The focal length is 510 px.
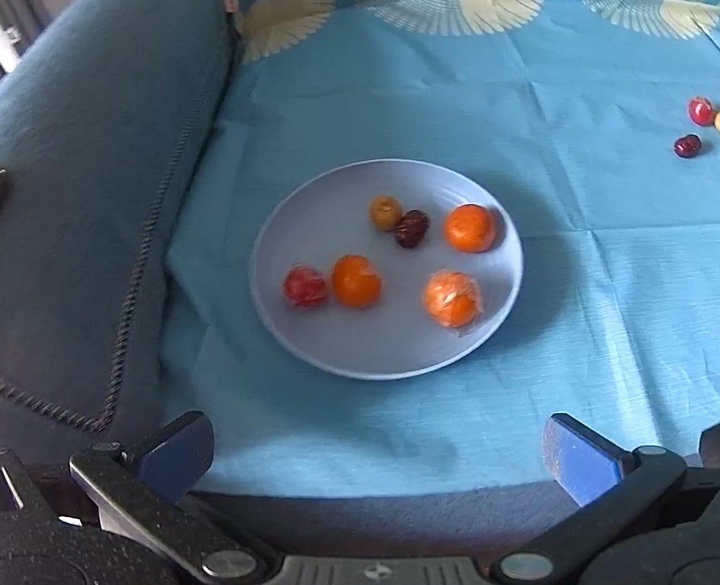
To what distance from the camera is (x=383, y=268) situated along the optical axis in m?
0.381

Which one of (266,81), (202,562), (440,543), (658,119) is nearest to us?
(202,562)

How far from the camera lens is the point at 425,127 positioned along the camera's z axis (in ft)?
1.561

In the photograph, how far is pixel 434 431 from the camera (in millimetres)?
314

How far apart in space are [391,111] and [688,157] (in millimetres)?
309

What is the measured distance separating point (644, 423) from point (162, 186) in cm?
42.4

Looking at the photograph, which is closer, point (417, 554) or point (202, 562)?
point (202, 562)

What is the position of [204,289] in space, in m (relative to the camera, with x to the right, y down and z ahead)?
(-0.122, -0.003, 0.385)

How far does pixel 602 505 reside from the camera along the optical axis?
7.3cm

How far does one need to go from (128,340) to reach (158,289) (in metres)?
0.067

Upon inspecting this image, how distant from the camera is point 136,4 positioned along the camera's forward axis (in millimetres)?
434

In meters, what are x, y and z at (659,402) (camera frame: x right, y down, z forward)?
(0.206, 0.076, 0.299)

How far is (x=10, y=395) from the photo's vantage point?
0.747ft

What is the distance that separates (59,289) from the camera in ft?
0.920

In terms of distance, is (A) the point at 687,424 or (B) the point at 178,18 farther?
(B) the point at 178,18

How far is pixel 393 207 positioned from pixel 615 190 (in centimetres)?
20.4

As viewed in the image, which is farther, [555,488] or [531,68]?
[531,68]

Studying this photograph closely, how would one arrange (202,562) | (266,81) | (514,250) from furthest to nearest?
(266,81) → (514,250) → (202,562)

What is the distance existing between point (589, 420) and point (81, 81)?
1.536 ft

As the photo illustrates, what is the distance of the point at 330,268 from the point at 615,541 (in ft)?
1.090

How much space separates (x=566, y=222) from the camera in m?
0.394

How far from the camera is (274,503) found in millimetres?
298

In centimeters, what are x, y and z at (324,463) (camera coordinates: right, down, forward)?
(-2.3, 10.7, 30.6)
